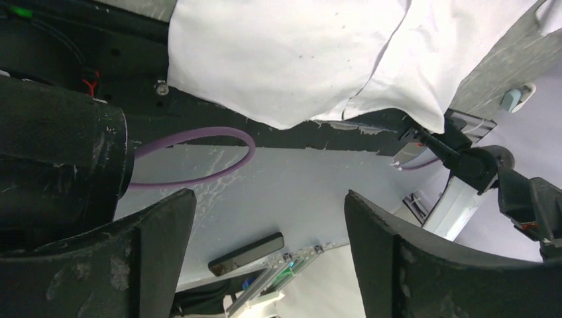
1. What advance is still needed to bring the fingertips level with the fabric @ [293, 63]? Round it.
17cm.
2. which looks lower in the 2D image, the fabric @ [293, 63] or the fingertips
The fingertips.
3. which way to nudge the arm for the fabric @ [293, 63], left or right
Right.
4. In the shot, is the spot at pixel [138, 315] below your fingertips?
Yes.
